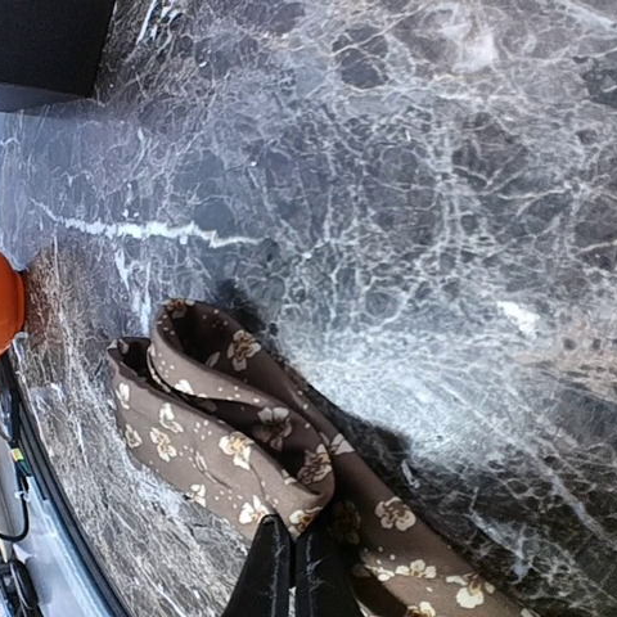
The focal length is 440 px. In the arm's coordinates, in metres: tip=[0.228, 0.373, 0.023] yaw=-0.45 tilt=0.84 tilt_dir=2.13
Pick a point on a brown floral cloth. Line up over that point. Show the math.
Brown floral cloth: pixel (212, 414)
Where the gripper would land: (327, 513)
Gap right in the image ≈ -0.025 m
Gap up in the image ≈ 0.026 m
Image right, in the arm's axes = (cos(yaw), sin(yaw)) = (cos(-0.45), sin(-0.45)) = (0.900, -0.435)
Image up, in the arm's axes = (-sin(yaw), cos(yaw)) = (0.435, 0.900)
Move = gap right · image right + gap up · image up = -0.025 · (0.900, -0.435) + 0.026 · (0.435, 0.900) = (-0.011, 0.034) m
Goal = tip + move = (0.228, 0.373) + (-0.011, 0.034) = (0.217, 0.407) m
Length of the move = √((-0.011)² + 0.034²) = 0.036 m
Lined up already (within 0.02 m)? 0.036 ≥ 0.02, so no
